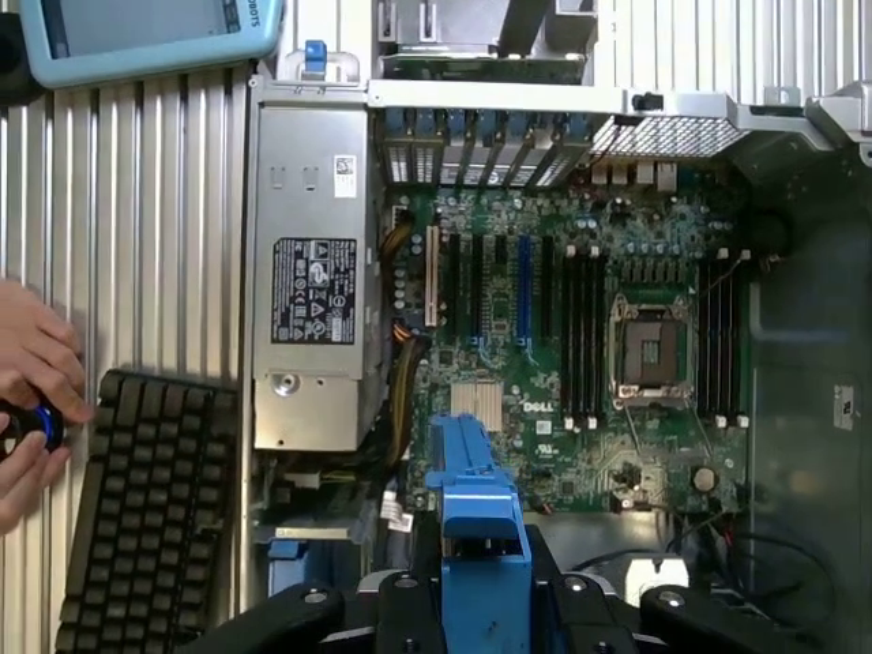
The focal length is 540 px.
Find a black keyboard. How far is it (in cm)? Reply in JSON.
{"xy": [143, 518], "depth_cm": 45.5}
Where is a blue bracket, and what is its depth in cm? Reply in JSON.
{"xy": [476, 497], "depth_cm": 11.7}
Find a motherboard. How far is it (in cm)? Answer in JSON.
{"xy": [600, 342], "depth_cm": 47.6}
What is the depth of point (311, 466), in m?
0.390
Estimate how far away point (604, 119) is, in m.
0.342
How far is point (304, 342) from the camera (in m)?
0.324
